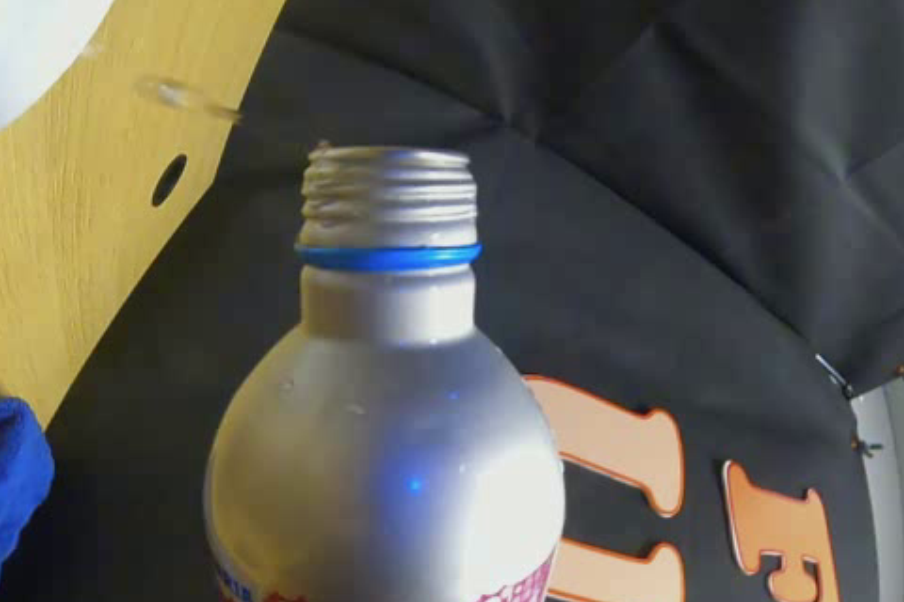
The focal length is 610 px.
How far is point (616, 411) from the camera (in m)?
0.69
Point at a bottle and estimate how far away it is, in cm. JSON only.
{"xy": [381, 488], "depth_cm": 8.3}
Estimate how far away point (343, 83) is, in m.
0.70
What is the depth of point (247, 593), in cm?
9.3
